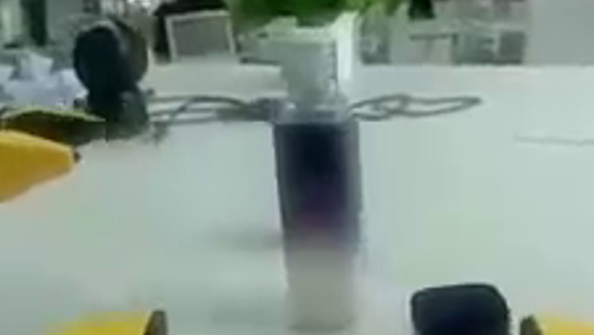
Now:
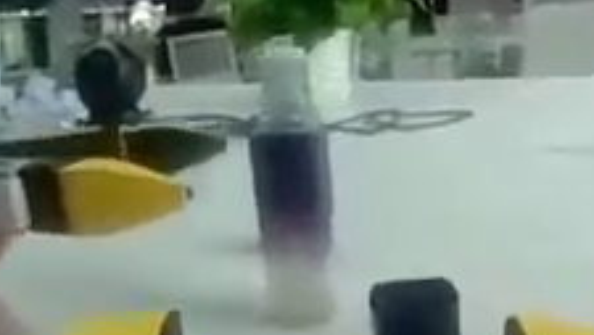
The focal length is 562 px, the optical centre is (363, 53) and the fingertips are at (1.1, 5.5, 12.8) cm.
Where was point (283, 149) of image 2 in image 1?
[312, 140]
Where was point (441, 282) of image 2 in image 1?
[484, 288]
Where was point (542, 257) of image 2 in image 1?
[552, 253]
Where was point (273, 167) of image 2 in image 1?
[297, 159]
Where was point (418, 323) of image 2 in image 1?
out of view
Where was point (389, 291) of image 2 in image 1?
[428, 298]
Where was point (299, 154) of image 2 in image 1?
[329, 146]
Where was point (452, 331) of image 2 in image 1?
out of view
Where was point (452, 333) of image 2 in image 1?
out of view
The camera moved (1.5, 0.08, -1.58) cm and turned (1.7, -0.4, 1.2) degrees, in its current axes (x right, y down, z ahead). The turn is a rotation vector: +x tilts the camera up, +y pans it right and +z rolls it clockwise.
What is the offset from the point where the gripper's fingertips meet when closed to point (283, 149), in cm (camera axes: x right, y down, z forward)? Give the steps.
Match in image 1: (312, 140)
Lens distortion: small
Corrected for the turn = (312, 140) rotated by (-1.7, 0.4, -1.2) degrees = (318, 158)
Shift in x = 318 - 283 = 35 px
Pixels from centre = 318 - 363 = -45 px
Depth = (focal length * move right - pixels from centre * move ahead) / shift = (562 * 1.5 - (-45) * (-1.58)) / 35 = (843 - 71.1) / 35 = 771.9 / 35 = 22.1 cm
Right of the camera = (x - centre x) * depth / focal length = (283 - 363) * 22.1 / 562 = -3.1 cm
Down from the camera = (y - centre y) * depth / focal length = (149 - 53) * 22.1 / 562 = 3.8 cm
Offset = (right, down, depth) - fingertips = (-3.1, 3.8, 22.1) - (1.1, 5.5, 12.8) = (-4.2, -1.7, 9.3) cm
Between the fingers? no
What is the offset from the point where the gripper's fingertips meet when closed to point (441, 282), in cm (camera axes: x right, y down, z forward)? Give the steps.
Match in image 1: (484, 288)
Lens distortion: too large to triangulate
Estimated depth ≈ 17.8 cm
Right of the camera ≈ 2.6 cm
Down from the camera ≈ 7.8 cm
Offset = (right, down, depth) - fingertips = (2.6, 7.8, 17.8) - (1.1, 5.5, 12.8) = (1.5, 2.3, 5.0) cm
Between the fingers? no
